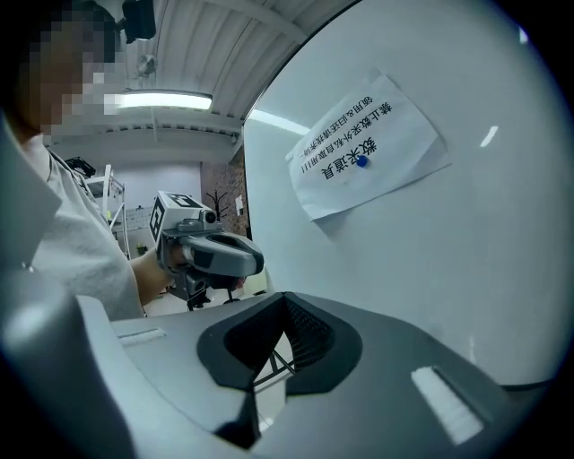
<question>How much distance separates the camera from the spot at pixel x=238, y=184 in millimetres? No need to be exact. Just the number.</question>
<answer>2267</answer>
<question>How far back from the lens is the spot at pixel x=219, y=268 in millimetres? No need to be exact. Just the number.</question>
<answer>142</answer>
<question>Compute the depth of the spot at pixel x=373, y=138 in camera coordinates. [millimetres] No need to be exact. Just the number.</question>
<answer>179</answer>
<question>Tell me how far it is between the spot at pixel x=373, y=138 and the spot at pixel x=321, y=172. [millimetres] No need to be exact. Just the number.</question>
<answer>121</answer>
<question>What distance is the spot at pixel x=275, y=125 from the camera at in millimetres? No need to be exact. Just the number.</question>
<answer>388</answer>
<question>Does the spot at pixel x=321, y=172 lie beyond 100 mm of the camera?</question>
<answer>yes</answer>
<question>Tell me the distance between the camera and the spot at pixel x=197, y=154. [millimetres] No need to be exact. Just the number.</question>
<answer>2133</answer>
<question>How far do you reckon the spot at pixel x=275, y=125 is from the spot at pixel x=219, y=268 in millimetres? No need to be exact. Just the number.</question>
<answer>462</answer>
